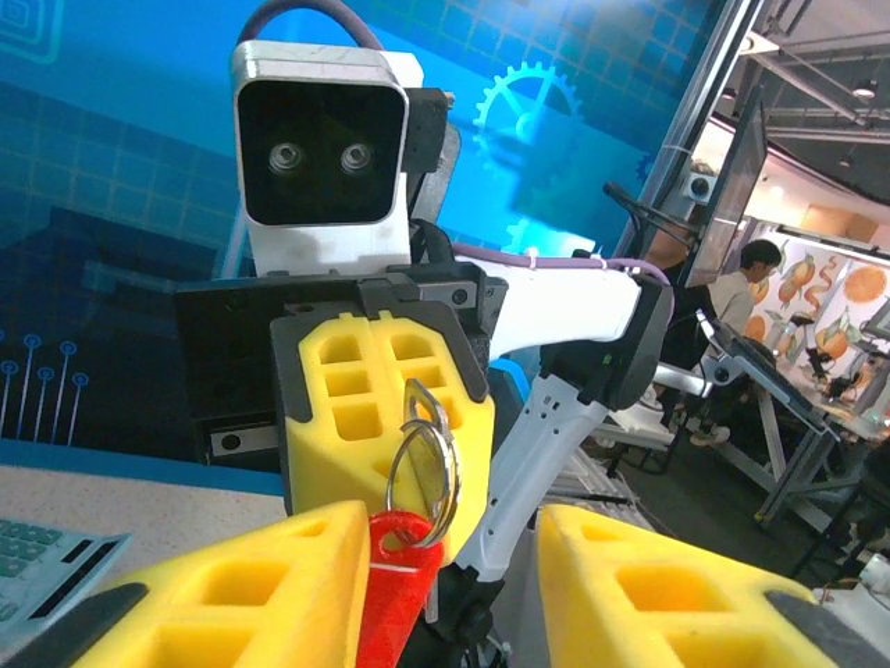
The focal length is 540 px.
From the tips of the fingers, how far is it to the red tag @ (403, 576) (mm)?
Roughly 18 millimeters
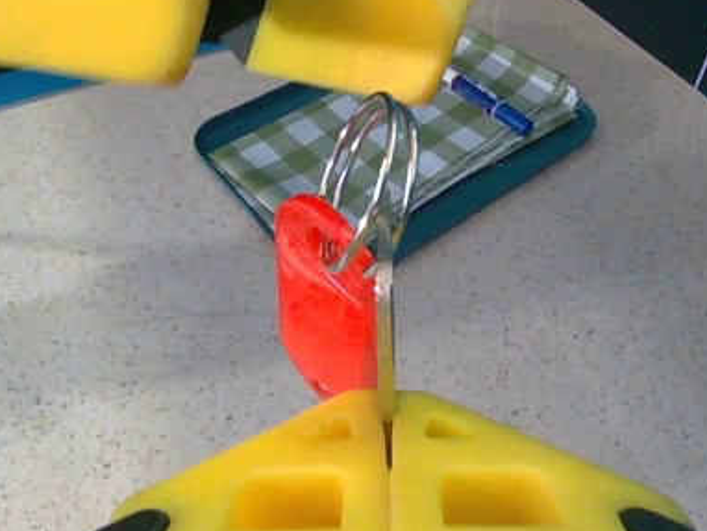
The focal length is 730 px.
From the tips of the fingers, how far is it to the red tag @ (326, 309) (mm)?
Roughly 19 millimeters
